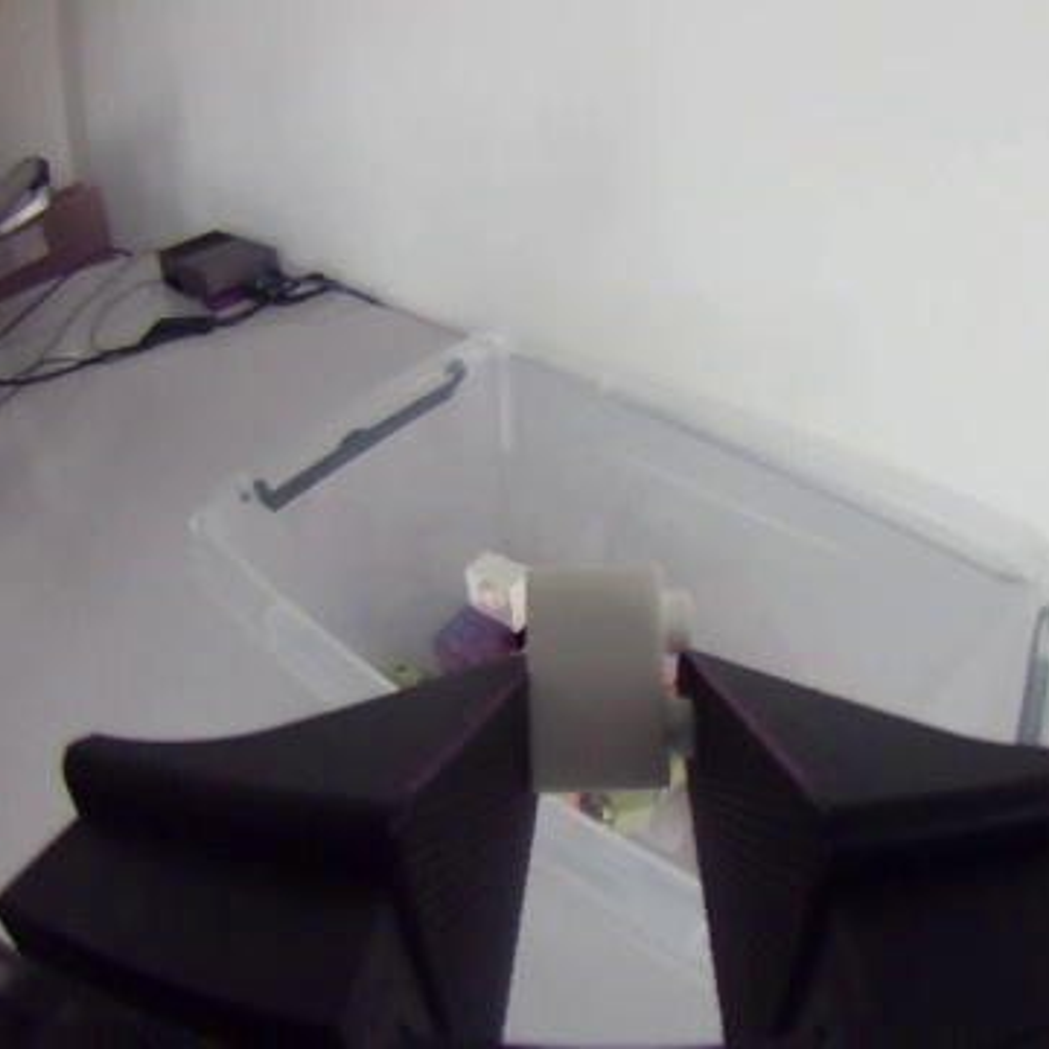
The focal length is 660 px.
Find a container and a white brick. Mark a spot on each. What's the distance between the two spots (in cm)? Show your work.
Container: at (333, 482), depth ≈ 25.8 cm
White brick: at (598, 619), depth ≈ 10.1 cm
Difference in the image plane ≈ 11.9 cm
Depth difference = 25.8 - 10.1 = 15.7 cm
Distance = √(difference in the image plane² + depth difference²) = √(11.9² + 15.7²) = 19.7 cm
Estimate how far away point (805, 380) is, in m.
0.50
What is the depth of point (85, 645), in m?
0.34
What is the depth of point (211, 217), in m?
0.97
